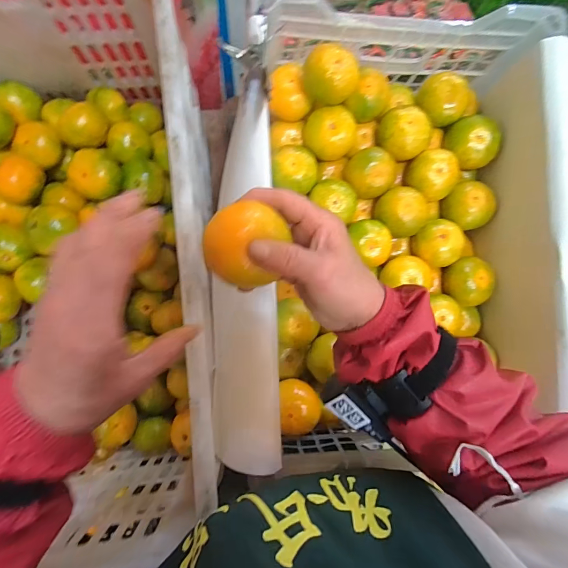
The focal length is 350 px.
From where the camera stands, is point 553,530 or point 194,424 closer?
point 553,530

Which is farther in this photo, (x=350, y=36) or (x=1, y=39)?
(x=1, y=39)

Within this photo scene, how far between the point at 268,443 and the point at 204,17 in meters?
0.539

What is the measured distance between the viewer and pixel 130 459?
53.6cm

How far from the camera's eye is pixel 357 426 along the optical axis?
315 millimetres

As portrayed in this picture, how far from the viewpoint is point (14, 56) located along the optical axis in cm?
50.6

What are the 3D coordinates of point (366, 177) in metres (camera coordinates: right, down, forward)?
(0.107, -0.138, 0.457)

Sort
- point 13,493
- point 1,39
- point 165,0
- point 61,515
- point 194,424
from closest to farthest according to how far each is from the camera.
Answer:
point 13,493 → point 61,515 → point 194,424 → point 165,0 → point 1,39

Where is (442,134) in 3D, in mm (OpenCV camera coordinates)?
(220, -208, 492)

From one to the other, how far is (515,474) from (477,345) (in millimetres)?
96

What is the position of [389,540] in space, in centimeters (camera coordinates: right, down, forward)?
(6.8, 16.5, 22.7)

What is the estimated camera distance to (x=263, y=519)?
0.744 feet

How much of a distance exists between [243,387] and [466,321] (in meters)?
0.335

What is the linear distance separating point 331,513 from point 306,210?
219mm

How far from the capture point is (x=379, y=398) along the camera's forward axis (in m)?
0.305

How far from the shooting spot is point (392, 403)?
0.301m

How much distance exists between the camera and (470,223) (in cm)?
48.3

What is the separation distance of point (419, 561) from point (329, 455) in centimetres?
20.1

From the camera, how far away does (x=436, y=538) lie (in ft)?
0.739

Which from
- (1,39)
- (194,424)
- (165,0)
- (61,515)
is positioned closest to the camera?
(61,515)

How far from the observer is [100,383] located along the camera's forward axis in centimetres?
21.2

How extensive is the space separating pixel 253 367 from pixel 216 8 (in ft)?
1.555

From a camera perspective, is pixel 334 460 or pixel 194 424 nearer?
pixel 194 424
